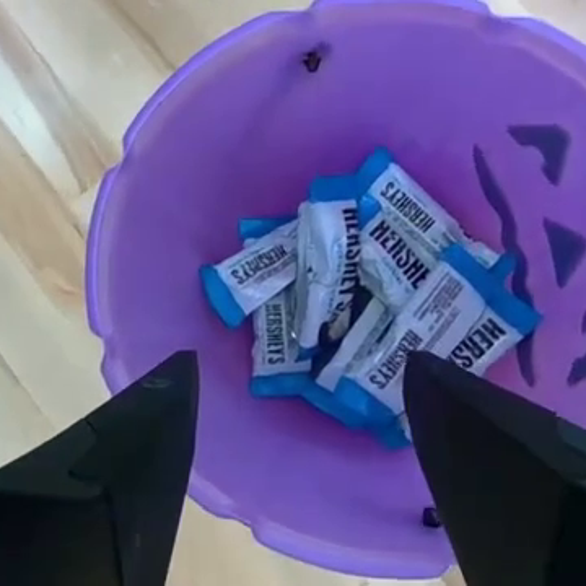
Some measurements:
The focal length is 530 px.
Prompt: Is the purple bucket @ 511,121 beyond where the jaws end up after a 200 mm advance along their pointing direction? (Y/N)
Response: N.

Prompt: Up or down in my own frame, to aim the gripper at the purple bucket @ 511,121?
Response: Up.

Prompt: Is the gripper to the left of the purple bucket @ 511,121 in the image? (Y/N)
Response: Y.

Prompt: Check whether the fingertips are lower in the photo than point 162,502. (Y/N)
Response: N.

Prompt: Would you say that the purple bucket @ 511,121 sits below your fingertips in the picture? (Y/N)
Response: N.

